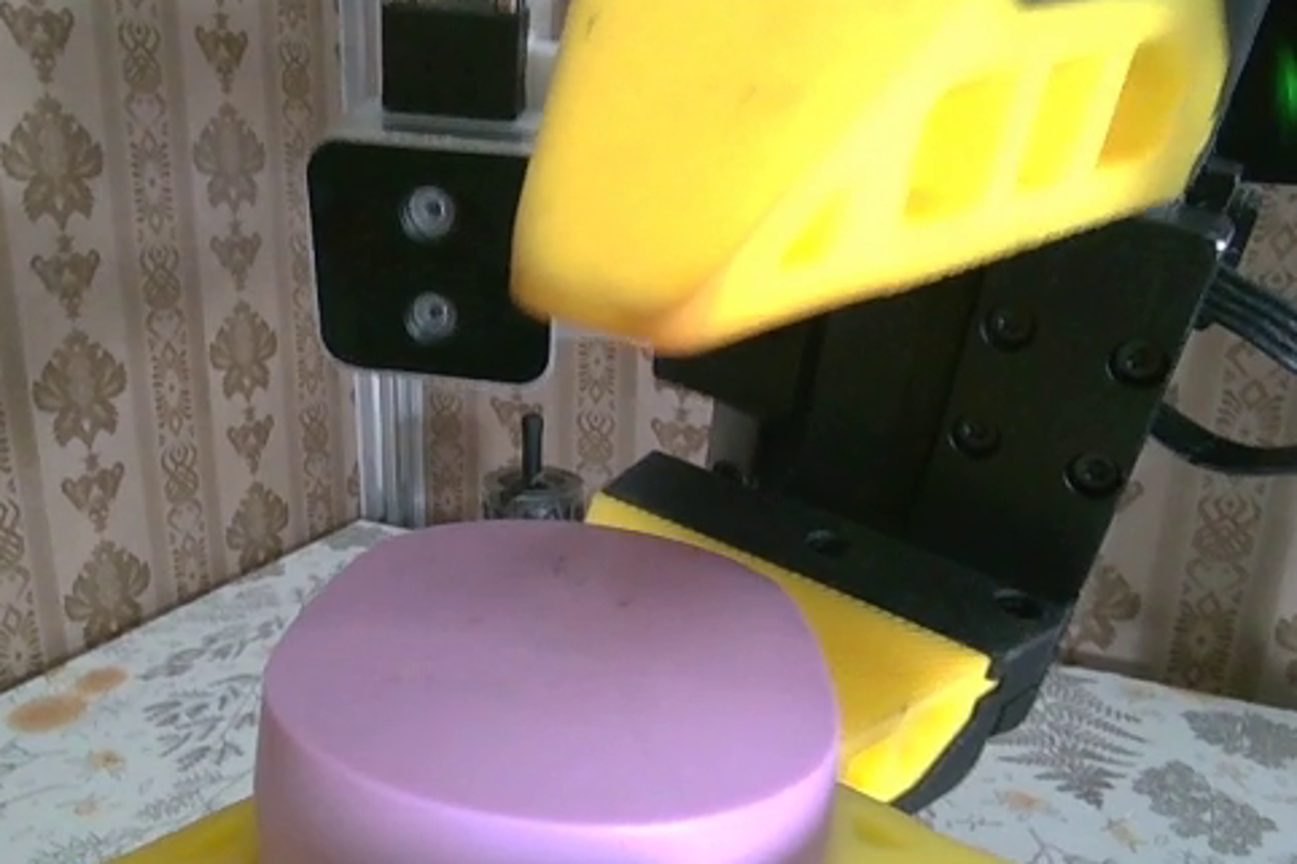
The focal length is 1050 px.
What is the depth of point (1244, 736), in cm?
56.0
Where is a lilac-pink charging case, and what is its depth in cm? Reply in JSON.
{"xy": [542, 787], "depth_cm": 5.8}
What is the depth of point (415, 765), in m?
0.06
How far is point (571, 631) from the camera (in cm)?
7.3
